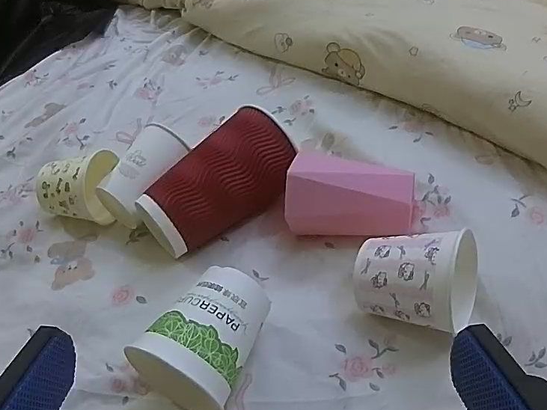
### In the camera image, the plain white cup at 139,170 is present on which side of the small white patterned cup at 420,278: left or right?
left

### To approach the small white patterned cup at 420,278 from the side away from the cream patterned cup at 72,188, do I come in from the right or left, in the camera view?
right

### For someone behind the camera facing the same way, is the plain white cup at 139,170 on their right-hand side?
no

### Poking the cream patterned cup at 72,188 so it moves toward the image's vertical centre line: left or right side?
left

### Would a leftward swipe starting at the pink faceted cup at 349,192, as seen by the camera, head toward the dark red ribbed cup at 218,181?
yes

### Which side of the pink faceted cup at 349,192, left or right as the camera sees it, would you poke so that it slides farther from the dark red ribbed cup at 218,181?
left

